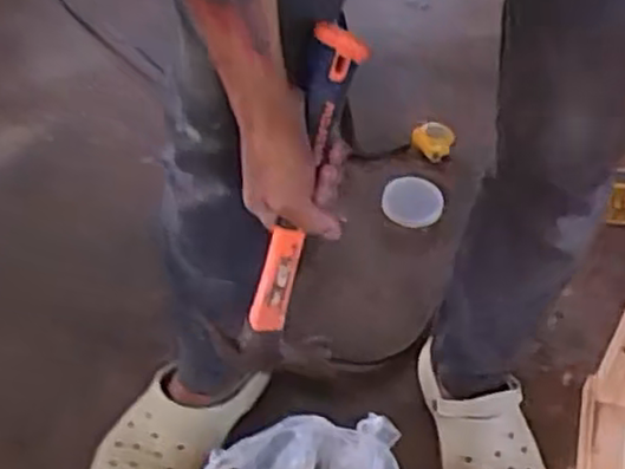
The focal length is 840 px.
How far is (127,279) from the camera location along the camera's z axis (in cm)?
125.8

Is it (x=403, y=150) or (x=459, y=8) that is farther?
(x=459, y=8)

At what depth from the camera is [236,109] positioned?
0.614 meters

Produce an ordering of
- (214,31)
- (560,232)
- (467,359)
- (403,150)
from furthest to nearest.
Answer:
(403,150), (467,359), (560,232), (214,31)

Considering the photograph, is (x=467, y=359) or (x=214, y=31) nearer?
(x=214, y=31)

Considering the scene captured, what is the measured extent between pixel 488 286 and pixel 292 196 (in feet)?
0.925

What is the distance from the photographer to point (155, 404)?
0.944 m

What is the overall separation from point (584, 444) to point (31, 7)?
46.82 inches

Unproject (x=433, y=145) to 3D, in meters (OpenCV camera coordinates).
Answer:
(0.192, -0.141, 1.320)

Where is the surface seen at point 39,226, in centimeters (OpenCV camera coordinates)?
(-39.1, -1.3, 122.6)

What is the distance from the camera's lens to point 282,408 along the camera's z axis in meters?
1.044

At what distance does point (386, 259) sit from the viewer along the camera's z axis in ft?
3.952

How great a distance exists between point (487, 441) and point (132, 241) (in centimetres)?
62.6

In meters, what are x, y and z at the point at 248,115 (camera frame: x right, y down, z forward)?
(-0.046, -0.087, 0.610)

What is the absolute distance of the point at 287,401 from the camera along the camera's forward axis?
41.16 inches

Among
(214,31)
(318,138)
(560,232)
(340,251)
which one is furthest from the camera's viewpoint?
(340,251)

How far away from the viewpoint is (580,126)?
0.622 meters

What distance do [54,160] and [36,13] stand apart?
1.146 feet

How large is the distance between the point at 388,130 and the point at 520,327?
0.520 m

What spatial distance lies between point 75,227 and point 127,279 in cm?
10.9

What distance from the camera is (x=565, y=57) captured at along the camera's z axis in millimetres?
596

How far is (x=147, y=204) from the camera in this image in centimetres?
134.2
